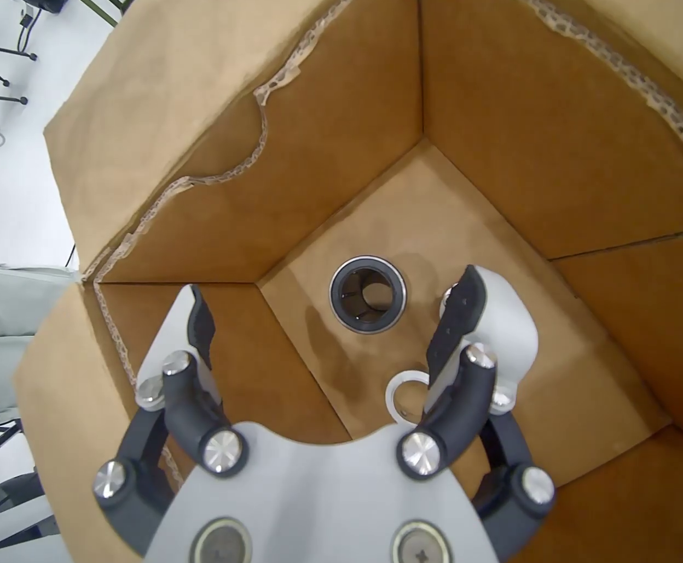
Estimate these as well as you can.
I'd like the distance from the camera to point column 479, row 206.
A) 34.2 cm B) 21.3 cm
B)
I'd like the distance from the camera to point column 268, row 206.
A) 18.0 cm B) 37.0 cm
A)
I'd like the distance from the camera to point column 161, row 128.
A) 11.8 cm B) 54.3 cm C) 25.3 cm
A)
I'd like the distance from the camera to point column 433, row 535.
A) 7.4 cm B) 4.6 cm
B)
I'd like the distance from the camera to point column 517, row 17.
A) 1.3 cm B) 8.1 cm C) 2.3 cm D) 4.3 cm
B)
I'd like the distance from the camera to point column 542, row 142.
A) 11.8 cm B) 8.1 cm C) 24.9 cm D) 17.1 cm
A)
